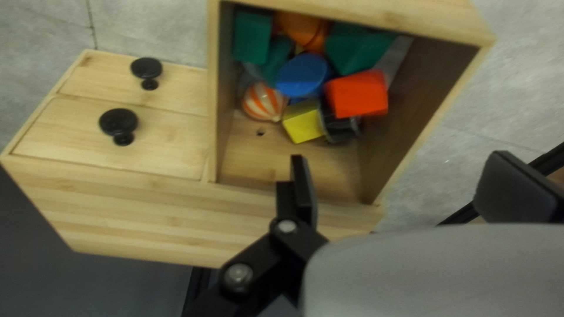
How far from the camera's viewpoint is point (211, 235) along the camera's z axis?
0.345m

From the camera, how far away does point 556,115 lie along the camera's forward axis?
1.282 feet

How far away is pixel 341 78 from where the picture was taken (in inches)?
10.03

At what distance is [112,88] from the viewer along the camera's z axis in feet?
1.025

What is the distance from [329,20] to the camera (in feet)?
0.787

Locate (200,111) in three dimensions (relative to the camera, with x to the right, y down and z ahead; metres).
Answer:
(-0.081, -0.051, 0.324)

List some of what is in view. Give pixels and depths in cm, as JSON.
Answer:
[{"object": "black knob", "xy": [119, 122], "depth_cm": 26.2}]

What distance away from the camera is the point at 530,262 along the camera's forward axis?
2.81 inches

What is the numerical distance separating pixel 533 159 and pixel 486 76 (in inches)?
7.64

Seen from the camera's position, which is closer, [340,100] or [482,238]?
[482,238]

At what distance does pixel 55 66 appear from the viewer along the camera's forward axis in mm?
395

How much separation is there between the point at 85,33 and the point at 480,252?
419 millimetres

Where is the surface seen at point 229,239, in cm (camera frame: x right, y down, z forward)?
(-5.6, 8.7, 35.2)

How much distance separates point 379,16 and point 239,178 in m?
0.180

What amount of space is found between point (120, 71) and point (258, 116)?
0.152 metres

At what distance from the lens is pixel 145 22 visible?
33.5 centimetres

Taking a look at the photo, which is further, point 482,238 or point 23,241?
point 23,241

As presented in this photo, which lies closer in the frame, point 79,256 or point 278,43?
point 278,43
